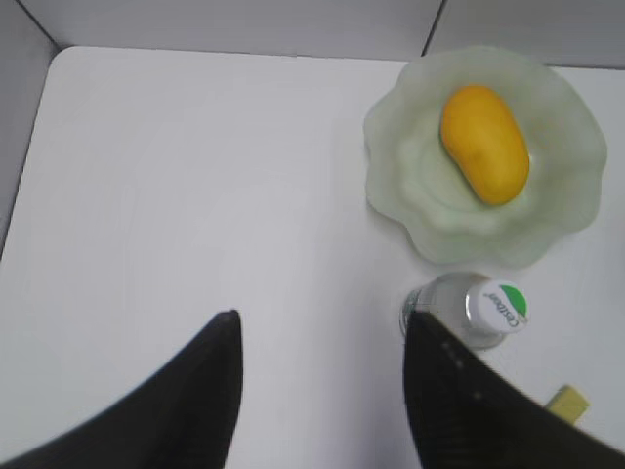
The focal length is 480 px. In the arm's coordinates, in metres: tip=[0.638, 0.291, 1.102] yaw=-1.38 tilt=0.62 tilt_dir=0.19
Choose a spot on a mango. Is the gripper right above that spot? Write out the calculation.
Mango: pixel (483, 142)
Going straight down, the gripper lands at: (315, 342)
Gap right in the picture ~ 0.150 m
Gap up in the picture ~ 0.174 m
Picture right, in the arm's axes = (cos(yaw), sin(yaw)) = (cos(-1.38), sin(-1.38)) = (0.190, -0.982)
Picture up, in the arm's axes = (-sin(yaw), cos(yaw)) = (0.982, 0.190)
Move = gap right * picture right + gap up * picture up = 0.150 * (0.190, -0.982) + 0.174 * (0.982, 0.190) = (0.199, -0.114) m
Goal = tip + move = (0.638, 0.291) + (0.199, -0.114) = (0.837, 0.177) m
Length of the move = sqrt(0.199**2 + (-0.114)**2) = 0.229 m
Lined up (within 0.02 m)? 0.229 >= 0.02, so no
